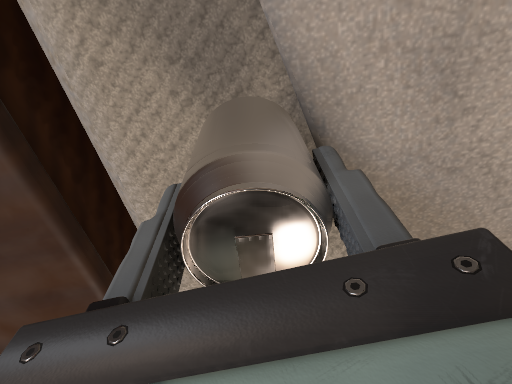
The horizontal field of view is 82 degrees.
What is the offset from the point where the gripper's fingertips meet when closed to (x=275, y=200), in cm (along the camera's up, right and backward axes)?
(-0.8, 0.9, 5.2)

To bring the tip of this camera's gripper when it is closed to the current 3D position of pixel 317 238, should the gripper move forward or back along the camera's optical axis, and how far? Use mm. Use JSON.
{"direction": "back", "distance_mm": 42}

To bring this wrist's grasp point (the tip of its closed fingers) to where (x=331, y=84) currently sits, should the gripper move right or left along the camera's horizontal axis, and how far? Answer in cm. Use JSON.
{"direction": "right", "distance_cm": 4.3}

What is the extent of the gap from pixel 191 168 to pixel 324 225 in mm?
56

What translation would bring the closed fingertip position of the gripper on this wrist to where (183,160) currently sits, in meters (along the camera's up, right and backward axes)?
(0.022, -0.060, -0.099)

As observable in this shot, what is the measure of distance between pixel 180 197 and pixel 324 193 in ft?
0.179

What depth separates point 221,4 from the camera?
20.1 cm

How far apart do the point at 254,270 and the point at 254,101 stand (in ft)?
0.311

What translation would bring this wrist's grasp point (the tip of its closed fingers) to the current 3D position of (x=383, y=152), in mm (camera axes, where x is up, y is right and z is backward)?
(18, 77, -20)

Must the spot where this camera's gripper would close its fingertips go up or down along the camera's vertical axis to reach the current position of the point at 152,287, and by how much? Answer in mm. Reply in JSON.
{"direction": "down", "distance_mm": 36}

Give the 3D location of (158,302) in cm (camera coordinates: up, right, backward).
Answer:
(-2.5, -2.2, -6.7)

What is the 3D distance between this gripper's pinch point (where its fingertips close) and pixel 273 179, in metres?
0.054

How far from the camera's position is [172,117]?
23.5 centimetres

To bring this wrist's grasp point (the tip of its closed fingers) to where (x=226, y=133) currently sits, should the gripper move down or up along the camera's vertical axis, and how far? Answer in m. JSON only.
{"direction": "up", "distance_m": 0.020}

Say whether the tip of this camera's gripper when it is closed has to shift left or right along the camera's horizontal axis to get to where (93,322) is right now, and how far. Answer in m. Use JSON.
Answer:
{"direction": "left", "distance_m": 0.035}

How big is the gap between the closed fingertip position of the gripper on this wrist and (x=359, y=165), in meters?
0.073

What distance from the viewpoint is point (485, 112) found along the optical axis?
0.153 metres

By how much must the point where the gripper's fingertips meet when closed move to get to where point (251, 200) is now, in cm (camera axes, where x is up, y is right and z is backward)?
(-0.8, 0.1, 5.2)

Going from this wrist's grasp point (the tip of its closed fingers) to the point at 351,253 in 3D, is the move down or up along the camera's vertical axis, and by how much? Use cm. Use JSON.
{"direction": "down", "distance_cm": 2.6}

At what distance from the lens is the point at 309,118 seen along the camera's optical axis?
175mm
